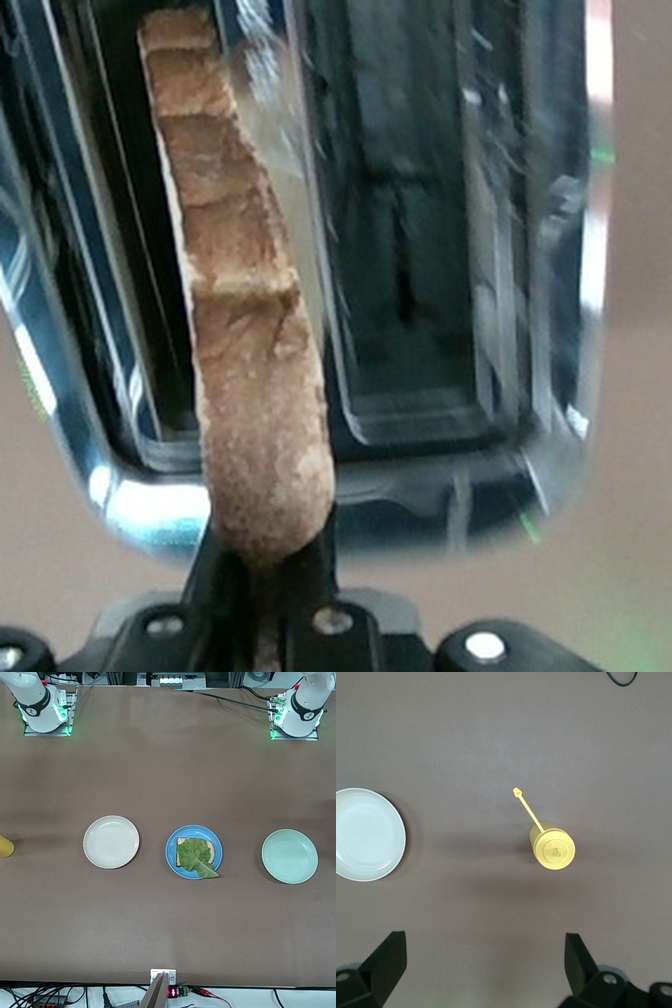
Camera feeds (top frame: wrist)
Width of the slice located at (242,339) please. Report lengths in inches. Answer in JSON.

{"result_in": 0.7}

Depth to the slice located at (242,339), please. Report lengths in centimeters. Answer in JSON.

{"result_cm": 14.5}

